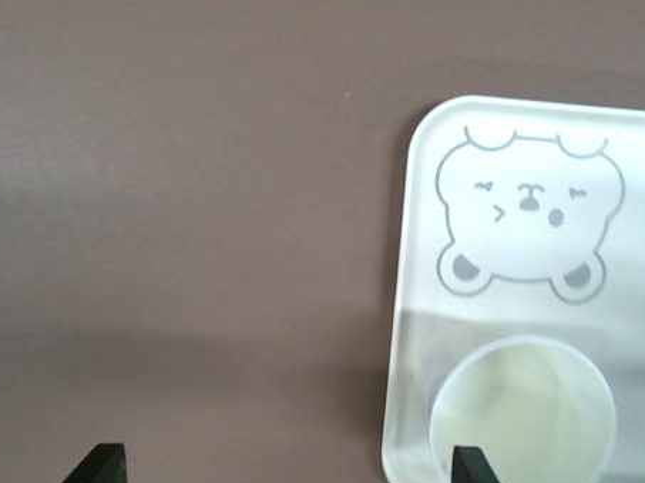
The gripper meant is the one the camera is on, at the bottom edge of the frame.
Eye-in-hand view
[request] how much do we shift the wrist sideways to center the fingers on the cup located at (526, 399)
Report lengths in mm.
[reply] right: 122
[request] The tray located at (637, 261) is how far from the camera? Report lengths in mm. Leave out the unit.
[reply] 299
[request] Give the two-axis move, ignoring depth, that centers the gripper on the tray. Report lengths in mm.
[reply] right: 181 and up: 53
[request] In gripper-forward terms, how far away is the cup located at (526, 399) from the tips? Report lengths in mm. Leave out the unit.
[reply] 138
